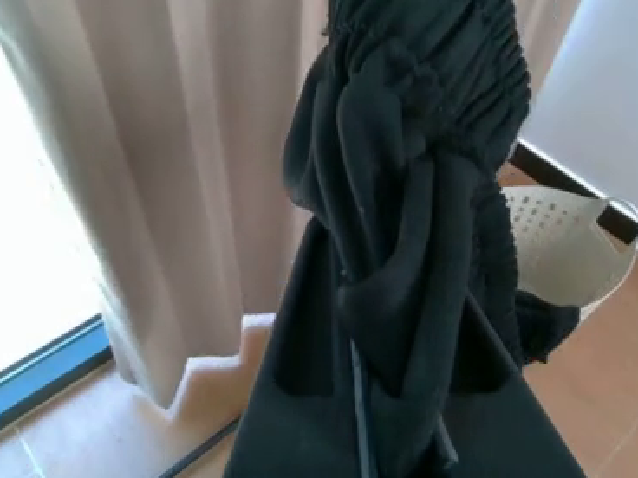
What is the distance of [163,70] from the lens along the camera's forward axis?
0.734 metres

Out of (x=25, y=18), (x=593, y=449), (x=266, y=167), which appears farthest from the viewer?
(x=593, y=449)

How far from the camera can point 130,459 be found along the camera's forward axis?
121.4 cm

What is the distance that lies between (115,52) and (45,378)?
35.00 inches

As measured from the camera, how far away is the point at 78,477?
3.881 feet

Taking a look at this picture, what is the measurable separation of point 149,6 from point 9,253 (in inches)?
24.28

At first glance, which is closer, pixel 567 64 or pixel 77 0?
pixel 77 0

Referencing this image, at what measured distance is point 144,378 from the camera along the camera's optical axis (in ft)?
3.869

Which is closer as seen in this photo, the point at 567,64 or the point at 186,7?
the point at 186,7

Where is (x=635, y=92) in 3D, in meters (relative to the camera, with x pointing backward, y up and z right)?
(-1.493, 0.394, 0.847)

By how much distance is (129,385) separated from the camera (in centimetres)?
133.2

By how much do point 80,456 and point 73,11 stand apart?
0.980 meters

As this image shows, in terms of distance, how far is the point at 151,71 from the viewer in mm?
732

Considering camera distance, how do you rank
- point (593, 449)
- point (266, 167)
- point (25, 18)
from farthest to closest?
point (593, 449) → point (266, 167) → point (25, 18)

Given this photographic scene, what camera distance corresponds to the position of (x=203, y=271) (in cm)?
108.0

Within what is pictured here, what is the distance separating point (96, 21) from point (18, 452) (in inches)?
39.30

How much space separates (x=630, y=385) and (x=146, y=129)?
1345 millimetres

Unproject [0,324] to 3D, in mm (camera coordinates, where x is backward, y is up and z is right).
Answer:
(-1156, -178, -660)

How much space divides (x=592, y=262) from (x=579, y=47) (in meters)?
0.629

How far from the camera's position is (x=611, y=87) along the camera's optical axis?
1536 millimetres

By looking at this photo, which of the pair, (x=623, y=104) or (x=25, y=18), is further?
(x=623, y=104)

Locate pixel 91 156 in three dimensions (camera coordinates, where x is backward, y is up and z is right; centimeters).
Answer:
(-73.9, 10.8, -30.0)

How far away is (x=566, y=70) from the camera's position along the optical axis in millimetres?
1603
